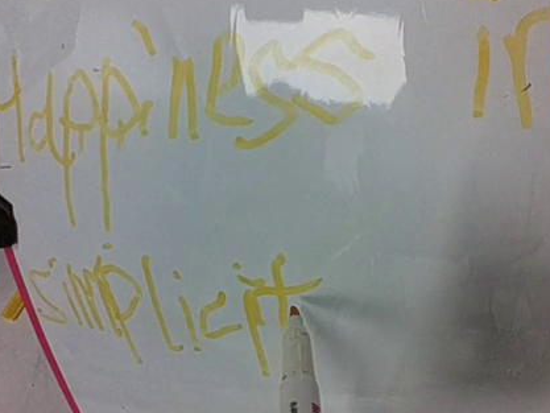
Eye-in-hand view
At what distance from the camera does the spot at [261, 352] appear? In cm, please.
16.2 centimetres
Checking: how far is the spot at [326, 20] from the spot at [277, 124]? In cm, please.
3.3 centimetres
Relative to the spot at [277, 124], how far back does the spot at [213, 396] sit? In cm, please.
4.9 centimetres
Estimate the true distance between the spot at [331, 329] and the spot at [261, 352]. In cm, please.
3.1 centimetres
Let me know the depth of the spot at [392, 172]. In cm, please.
12.4 centimetres
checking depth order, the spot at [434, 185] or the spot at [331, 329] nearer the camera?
the spot at [434, 185]
